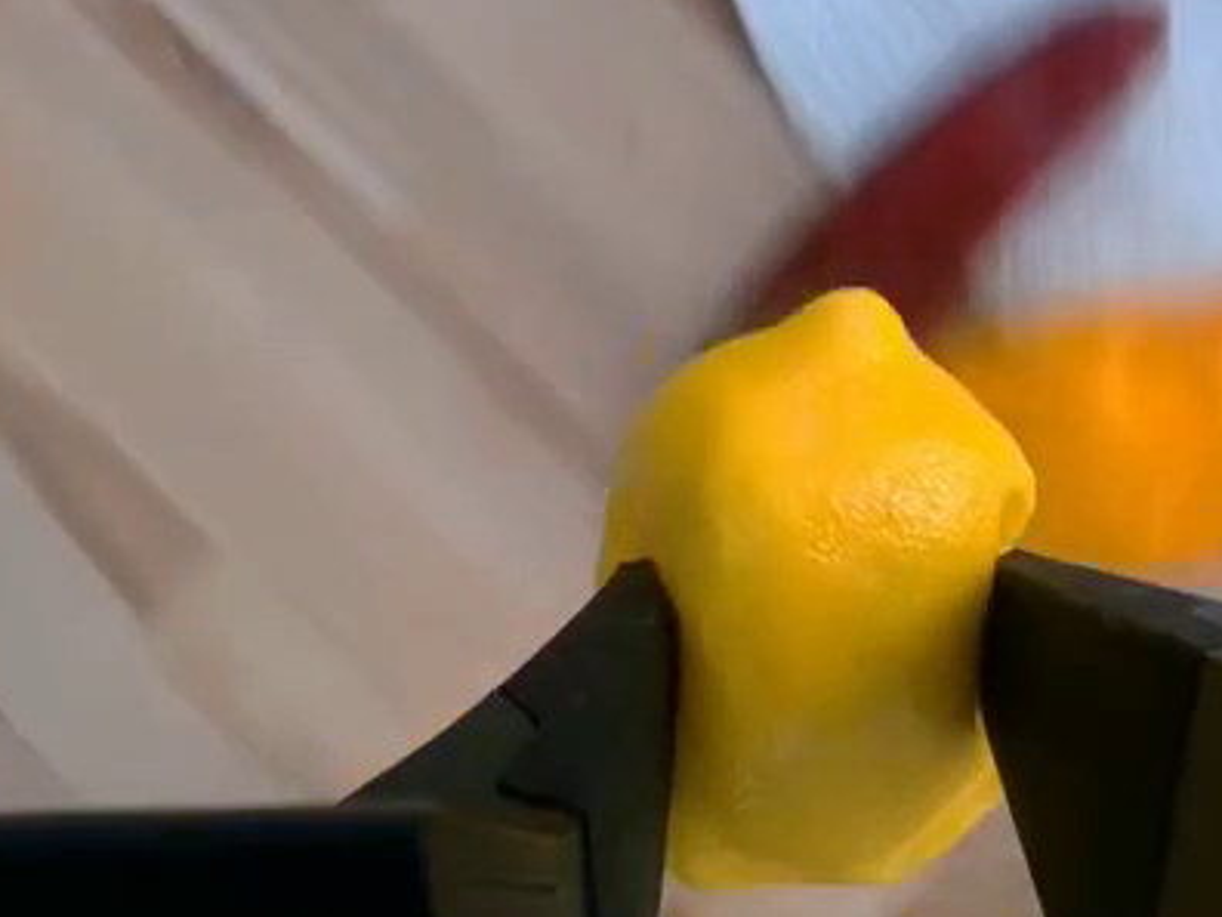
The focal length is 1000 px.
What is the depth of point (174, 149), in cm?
26.3
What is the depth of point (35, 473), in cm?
27.5
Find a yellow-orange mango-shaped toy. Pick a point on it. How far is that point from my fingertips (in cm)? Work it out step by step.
Where the fingertips would meet: at (813, 600), depth ≈ 10.9 cm
Yellow-orange mango-shaped toy: at (1192, 409), depth ≈ 18.7 cm
Ahead = object depth − fingertip depth = 18.7 − 10.9 = 7.8 cm
Right of the fingertips ≈ 7.9 cm
Down from the fingertips ≈ -2.2 cm
Total distance = √(ahead² + right² + down²) = √(7.8² + 7.9² + (-2.2)²) = 11.3 cm
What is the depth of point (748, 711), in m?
0.093
